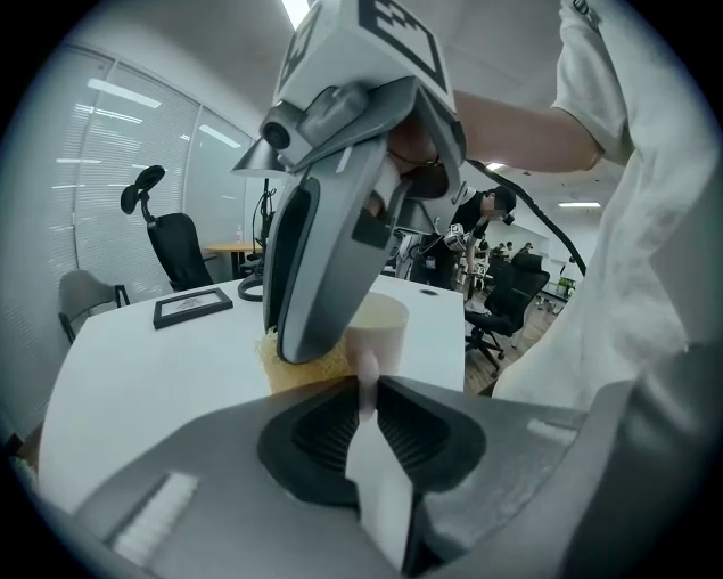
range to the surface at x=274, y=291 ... 4.4in
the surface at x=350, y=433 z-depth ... 2.6in
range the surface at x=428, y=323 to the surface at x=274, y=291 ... 11.8in
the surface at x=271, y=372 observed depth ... 3.9in
